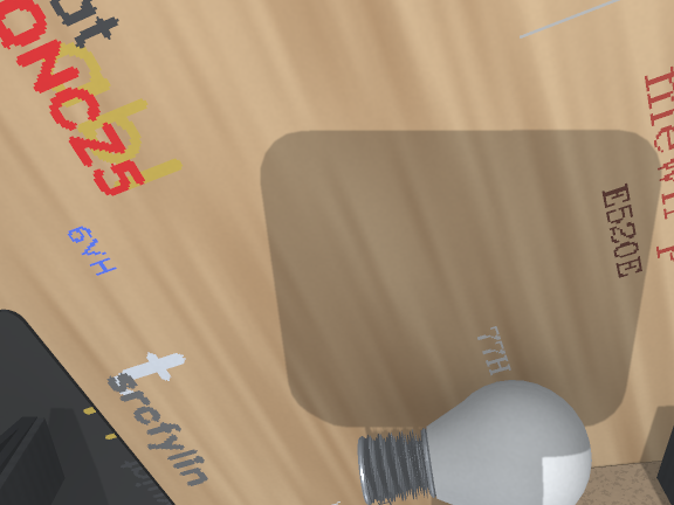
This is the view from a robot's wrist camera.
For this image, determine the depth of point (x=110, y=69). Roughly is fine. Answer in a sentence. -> The camera is 3in from point (x=110, y=69).
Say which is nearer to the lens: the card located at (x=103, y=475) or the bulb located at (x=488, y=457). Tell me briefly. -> The bulb, by the look of it.
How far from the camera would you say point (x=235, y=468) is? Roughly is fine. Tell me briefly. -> 5in, roughly.
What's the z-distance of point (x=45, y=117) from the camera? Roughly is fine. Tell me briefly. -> Close to 4in.
